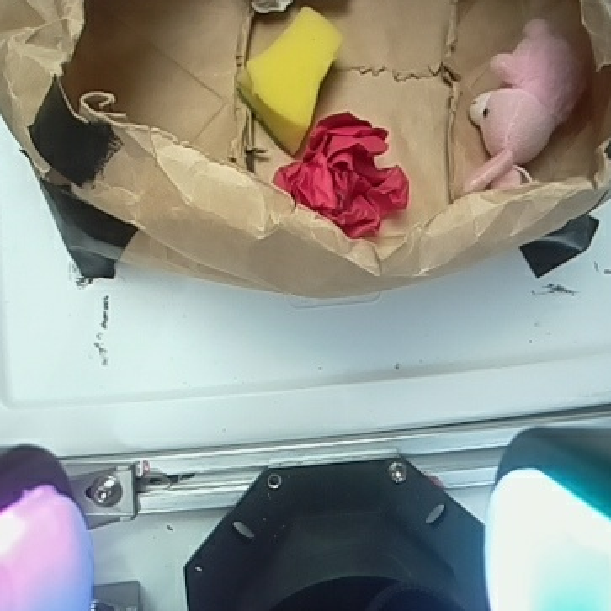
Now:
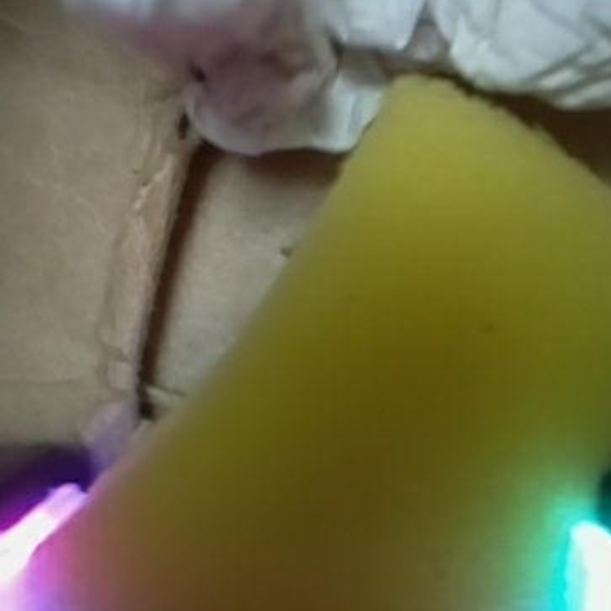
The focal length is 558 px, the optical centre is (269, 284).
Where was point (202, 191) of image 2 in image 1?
[255, 22]
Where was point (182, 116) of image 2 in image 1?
[247, 11]
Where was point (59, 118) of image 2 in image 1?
[219, 15]
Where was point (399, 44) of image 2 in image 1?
out of view
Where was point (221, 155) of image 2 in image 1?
[256, 18]
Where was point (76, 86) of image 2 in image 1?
[222, 8]
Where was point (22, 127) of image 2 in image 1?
[210, 18]
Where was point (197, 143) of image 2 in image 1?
[251, 16]
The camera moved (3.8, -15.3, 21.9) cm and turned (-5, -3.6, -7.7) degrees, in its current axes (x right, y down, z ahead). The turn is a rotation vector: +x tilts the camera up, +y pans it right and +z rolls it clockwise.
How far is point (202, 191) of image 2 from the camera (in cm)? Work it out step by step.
In image 1: (255, 22)
Lens distortion: small
With the camera's turn undone = (255, 22) rotated by (5, 3.6, 7.7) degrees = (331, -38)
Disparity in y = -38 − 191 = -229 px
Pixels from centre = -38 − 284 = -322 px
Depth = (focal length × move down − pixels from centre × move ahead) / disparity = (558 × (-15.3) − (-322) × 21.9) / (-229) = (-8537.4 − (-7051.8)) / (-229) = -1485.6 / (-229) = 6.5 cm
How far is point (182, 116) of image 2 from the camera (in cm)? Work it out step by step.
In image 1: (247, 11)
Lens distortion: small
With the camera's turn undone = (247, 11) rotated by (5, 3.6, 7.7) degrees = (324, -51)
Disparity in y = -51 − 116 = -167 px
Pixels from centre = -51 − 284 = -335 px
Depth = (focal length × move down − pixels from centre × move ahead) / disparity = (558 × (-15.3) − (-335) × 21.9) / (-167) = (-8537.4 − (-7336.5)) / (-167) = -1200.9 / (-167) = 7.2 cm
